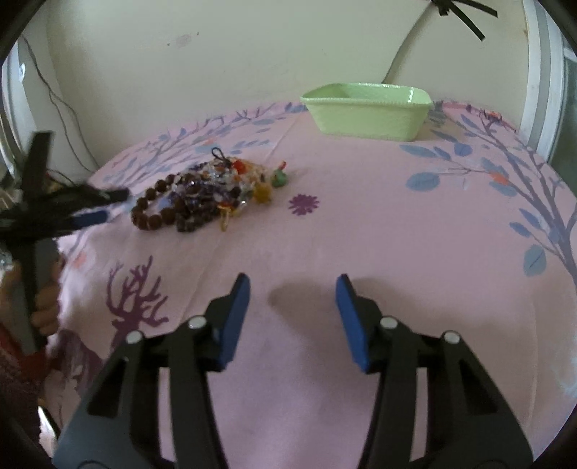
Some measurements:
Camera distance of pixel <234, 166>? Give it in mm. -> Approx. 235 millimeters.
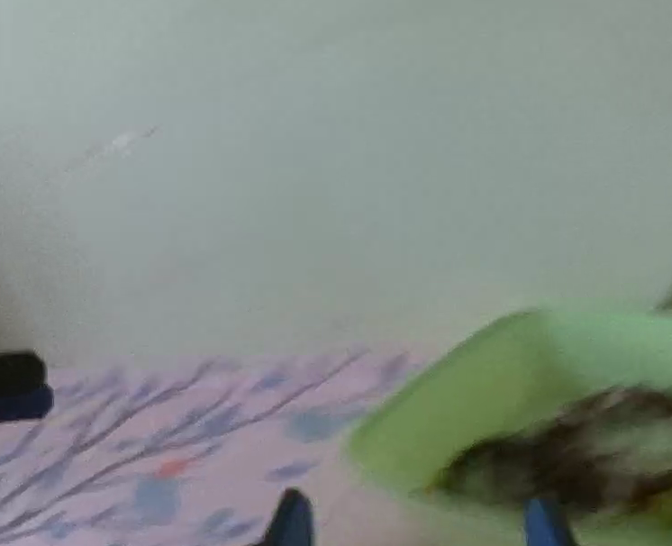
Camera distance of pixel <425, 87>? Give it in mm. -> Approx. 304 millimeters.
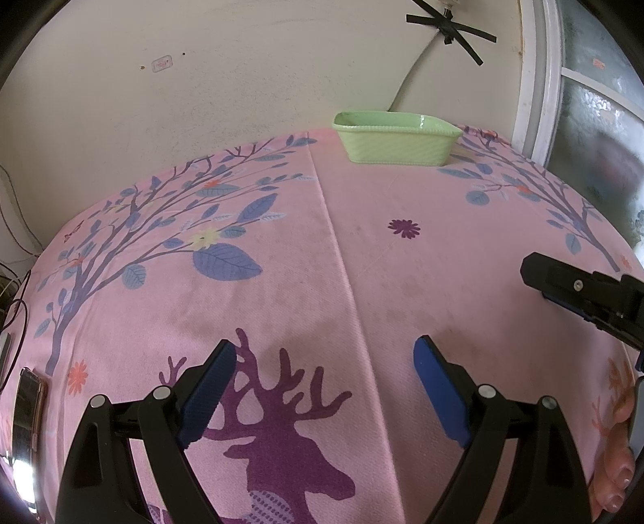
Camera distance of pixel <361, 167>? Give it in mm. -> Approx. 299 millimeters.
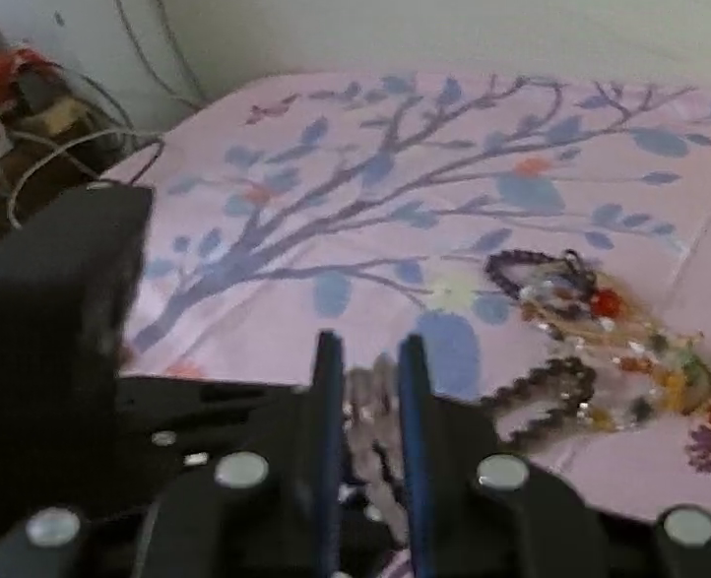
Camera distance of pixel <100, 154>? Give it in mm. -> Approx. 829 millimeters.
